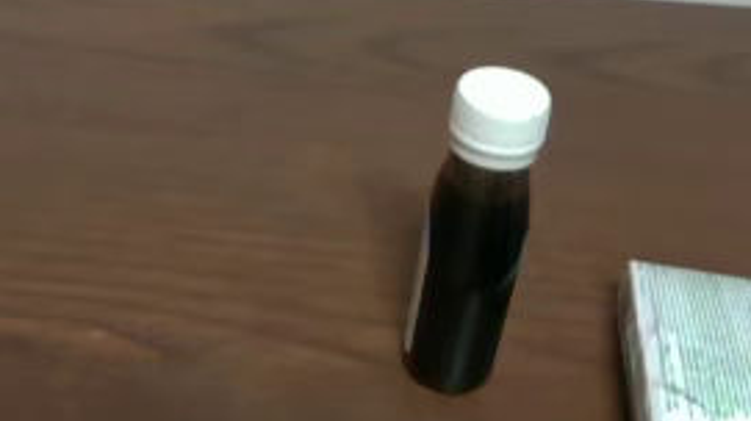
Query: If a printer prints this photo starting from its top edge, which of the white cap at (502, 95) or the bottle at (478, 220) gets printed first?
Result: the white cap
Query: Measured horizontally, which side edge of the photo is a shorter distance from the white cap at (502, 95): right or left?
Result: right
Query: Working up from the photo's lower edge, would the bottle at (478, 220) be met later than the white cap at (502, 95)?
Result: no
